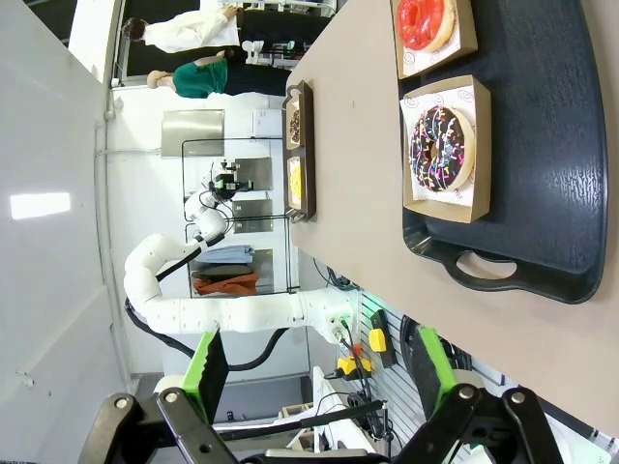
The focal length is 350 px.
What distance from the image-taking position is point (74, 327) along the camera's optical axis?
2.739 meters

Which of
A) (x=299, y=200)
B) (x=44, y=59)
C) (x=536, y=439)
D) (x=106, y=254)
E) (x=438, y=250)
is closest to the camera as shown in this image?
(x=536, y=439)

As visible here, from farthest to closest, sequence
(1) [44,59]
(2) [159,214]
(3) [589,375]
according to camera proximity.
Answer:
(2) [159,214], (1) [44,59], (3) [589,375]

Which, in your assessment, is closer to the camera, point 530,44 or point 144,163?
point 530,44

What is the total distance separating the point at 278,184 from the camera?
456.9 cm

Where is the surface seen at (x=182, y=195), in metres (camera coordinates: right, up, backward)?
(-1.674, 0.560, -4.226)

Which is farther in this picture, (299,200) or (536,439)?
(299,200)

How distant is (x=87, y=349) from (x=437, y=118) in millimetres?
3774

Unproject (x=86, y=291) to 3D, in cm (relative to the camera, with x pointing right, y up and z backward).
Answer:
(-241.1, -54.7, -315.6)

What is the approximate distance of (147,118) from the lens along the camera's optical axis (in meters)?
4.033

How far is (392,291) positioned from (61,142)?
3.419 metres

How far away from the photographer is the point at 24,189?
2003 mm

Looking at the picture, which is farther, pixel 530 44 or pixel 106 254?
pixel 106 254

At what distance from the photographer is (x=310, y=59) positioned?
861 mm

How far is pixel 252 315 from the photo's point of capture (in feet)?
3.271

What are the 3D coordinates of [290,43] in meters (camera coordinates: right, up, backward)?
(-0.189, 1.577, -2.524)

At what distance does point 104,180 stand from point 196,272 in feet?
5.495

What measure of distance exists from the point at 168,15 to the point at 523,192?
468.8 centimetres

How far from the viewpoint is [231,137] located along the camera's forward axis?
4360 mm

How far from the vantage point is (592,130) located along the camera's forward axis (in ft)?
0.652

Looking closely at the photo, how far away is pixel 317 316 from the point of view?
3.496 ft

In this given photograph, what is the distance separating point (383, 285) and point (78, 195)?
143.75 inches

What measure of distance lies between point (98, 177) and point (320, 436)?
384.5cm
